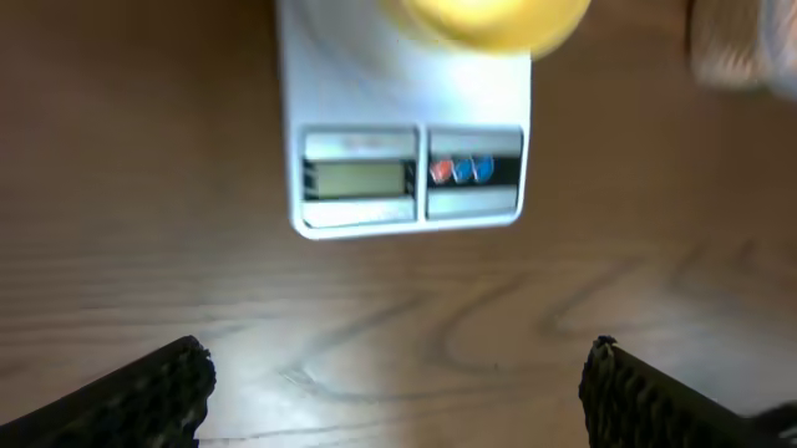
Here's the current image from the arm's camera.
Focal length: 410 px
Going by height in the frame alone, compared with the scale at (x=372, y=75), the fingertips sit lower.
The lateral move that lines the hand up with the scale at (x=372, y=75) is 16 millimeters to the left.
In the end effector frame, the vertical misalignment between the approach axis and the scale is 48 millimeters up.
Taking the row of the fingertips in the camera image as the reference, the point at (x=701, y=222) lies above it.
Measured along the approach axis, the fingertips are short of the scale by 166 millimeters.
